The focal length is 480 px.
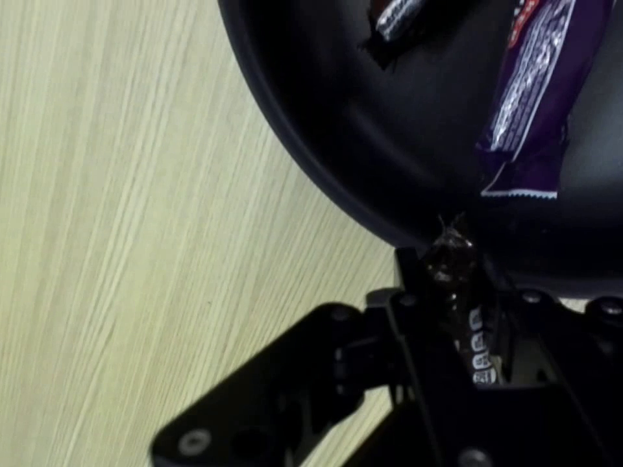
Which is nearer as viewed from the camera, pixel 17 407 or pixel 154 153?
pixel 154 153

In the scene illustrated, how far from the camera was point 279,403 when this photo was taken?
0.09 meters

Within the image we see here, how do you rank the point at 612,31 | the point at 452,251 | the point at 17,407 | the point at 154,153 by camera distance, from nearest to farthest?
the point at 452,251
the point at 612,31
the point at 154,153
the point at 17,407

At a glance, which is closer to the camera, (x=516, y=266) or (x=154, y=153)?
(x=516, y=266)

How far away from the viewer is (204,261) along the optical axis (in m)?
0.32

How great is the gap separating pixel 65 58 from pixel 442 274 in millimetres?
283

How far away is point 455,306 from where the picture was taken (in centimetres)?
14.9

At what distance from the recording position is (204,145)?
0.29 metres

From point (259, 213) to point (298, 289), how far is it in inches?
2.07

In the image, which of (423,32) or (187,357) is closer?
(423,32)

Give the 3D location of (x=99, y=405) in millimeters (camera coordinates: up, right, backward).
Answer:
(-139, -170, -402)

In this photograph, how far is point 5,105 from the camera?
0.34 m

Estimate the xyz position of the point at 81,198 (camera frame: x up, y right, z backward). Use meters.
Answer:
(0.024, -0.157, -0.344)

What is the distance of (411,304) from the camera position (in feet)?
0.41

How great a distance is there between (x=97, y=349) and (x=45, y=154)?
0.490ft

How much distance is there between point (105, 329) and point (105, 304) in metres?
0.02

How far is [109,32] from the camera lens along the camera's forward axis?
29.7 centimetres

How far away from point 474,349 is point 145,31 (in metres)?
0.26

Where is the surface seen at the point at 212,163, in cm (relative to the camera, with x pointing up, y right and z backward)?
(4.2, -5.9, -29.5)

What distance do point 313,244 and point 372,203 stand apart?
84mm

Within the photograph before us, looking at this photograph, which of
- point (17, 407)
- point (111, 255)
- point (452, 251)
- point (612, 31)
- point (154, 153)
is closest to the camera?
point (452, 251)

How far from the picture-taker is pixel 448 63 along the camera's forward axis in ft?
0.73

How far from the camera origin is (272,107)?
20.9cm
